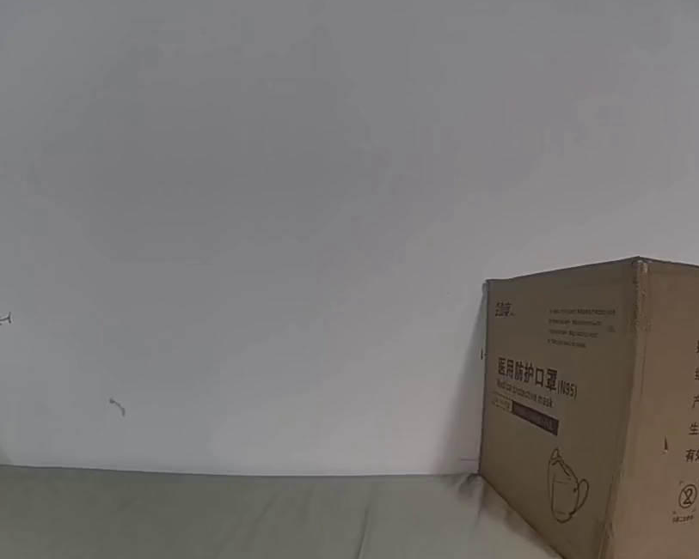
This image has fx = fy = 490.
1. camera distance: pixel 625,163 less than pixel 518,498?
No
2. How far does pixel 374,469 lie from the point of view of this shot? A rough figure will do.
1.2 meters
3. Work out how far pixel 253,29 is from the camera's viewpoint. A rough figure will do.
1.2 meters
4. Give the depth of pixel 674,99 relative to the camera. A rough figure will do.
1.3 meters
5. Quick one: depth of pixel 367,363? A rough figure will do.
1.2 meters
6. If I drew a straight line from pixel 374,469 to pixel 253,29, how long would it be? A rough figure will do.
1.2 meters
